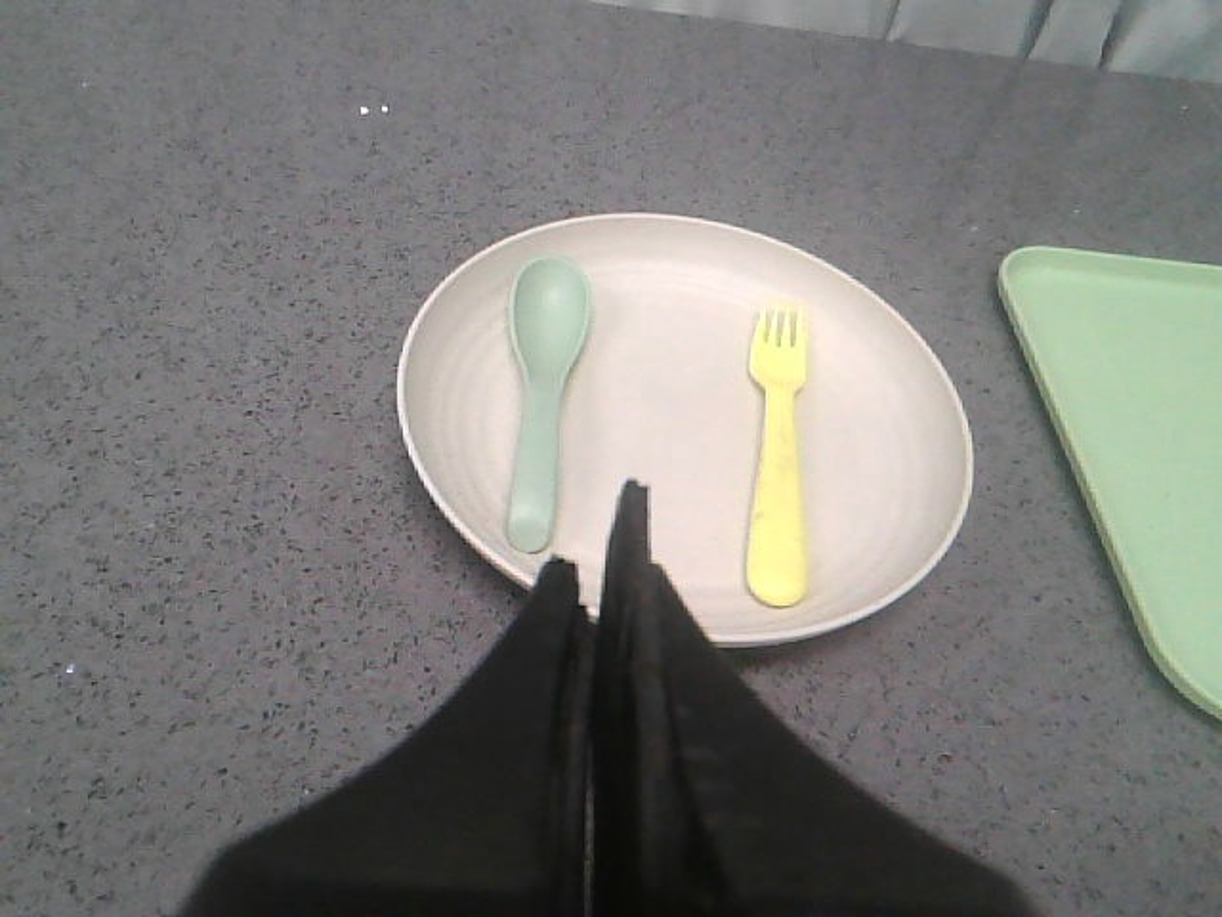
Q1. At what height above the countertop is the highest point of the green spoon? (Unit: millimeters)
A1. 23

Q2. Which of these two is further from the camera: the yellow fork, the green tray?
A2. green tray

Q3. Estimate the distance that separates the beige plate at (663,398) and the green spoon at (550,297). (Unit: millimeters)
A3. 67

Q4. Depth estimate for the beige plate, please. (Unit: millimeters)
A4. 406

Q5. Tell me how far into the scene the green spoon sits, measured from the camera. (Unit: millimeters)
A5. 412

